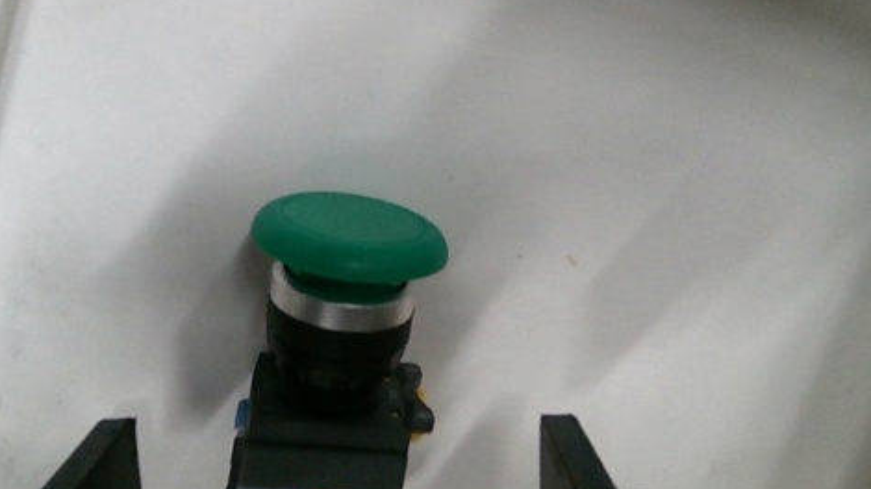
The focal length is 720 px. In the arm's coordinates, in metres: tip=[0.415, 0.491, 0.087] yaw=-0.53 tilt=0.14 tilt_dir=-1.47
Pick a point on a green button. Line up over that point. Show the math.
Green button: pixel (340, 363)
Spot straight below the gripper: (339, 432)
Error right in the image ≈ 0.001 m
Error up in the image ≈ 0.028 m
Image right, in the arm's axes = (cos(yaw), sin(yaw)) = (cos(-0.53), sin(-0.53)) = (0.863, -0.506)
Image up, in the arm's axes = (-sin(yaw), cos(yaw)) = (0.506, 0.863)
Move = error right × image right + error up × image up = 0.001 × (0.863, -0.506) + 0.028 × (0.506, 0.863) = (0.015, 0.024) m
New position = tip + move = (0.415, 0.491) + (0.015, 0.024) = (0.430, 0.515) m
Distance to move = √(0.015² + 0.024²) = 0.028 m
Lined up already (within 0.02 m)? 0.028 ≥ 0.02, so no
